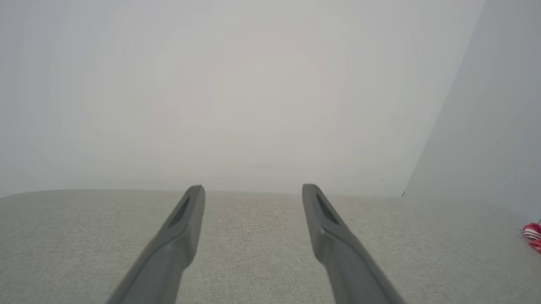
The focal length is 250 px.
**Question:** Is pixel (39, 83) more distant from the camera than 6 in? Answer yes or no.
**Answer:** yes

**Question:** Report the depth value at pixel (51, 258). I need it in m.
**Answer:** The estimated depth of pixel (51, 258) from the camera is 0.228 m.

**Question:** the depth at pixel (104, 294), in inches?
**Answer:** Measured from the camera, pixel (104, 294) is 8.1 in away.

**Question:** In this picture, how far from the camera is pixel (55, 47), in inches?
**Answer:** Relative to the camera, pixel (55, 47) sits at a depth of 14.1 in.

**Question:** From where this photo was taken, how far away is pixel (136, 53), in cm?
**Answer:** From the viewpoint of this photo, pixel (136, 53) is 38.5 cm away.

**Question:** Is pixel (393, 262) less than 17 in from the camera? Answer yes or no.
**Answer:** yes

